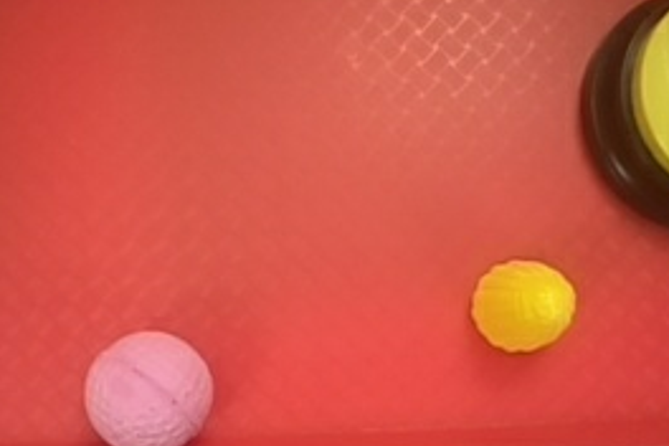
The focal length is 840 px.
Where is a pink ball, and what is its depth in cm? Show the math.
Position in the image: (148, 394)
Endpoints: (96, 433), (198, 357)
Size in the image = sqrt((198 - 96)^2 + (433 - 357)^2) = 127 px
Physical size: about 4.0 cm
Distance = focal length * physical size / size in the image = 840 * 4.0 / 127 = 26.5 cm
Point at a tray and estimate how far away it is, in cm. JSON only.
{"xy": [330, 49], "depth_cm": 30.1}
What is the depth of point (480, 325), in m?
0.288
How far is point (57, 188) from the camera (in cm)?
29.6
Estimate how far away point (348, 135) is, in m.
0.299
